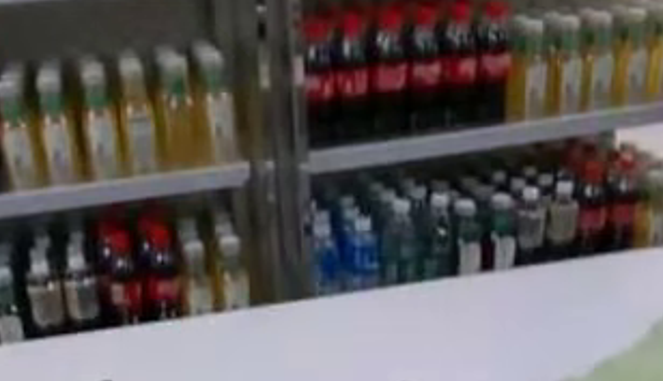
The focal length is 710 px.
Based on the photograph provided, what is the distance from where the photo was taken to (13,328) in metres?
1.23

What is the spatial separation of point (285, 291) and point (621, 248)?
0.76 metres

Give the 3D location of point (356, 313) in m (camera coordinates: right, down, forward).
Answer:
(0.018, 0.104, 0.608)

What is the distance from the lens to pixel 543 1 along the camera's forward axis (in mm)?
1754

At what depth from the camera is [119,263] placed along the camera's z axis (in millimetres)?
1262

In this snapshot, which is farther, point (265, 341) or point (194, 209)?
point (194, 209)

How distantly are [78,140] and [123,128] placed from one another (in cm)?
8.4

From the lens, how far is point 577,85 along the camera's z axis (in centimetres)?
149.1

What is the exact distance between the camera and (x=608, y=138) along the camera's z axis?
179.7 cm

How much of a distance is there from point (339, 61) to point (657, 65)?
2.160 ft

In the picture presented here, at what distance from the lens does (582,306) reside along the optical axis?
616mm

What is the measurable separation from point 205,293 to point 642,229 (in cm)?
94.0

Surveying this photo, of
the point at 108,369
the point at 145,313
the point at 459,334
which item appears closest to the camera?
the point at 108,369

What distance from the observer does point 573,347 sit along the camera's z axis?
555mm

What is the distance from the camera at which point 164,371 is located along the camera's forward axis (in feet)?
1.71

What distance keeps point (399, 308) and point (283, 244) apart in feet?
2.25

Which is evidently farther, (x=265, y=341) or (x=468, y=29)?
(x=468, y=29)

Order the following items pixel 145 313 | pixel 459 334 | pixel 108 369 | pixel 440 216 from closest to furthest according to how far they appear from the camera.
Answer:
pixel 108 369, pixel 459 334, pixel 145 313, pixel 440 216

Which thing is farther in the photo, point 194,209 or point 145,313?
point 194,209

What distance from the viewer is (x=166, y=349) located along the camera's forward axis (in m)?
0.55

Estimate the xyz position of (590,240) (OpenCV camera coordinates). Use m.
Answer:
(0.533, 0.107, 1.590)

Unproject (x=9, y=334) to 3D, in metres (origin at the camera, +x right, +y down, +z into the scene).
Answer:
(-0.596, 0.267, 1.231)

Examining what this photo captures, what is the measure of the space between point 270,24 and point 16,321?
0.70 m
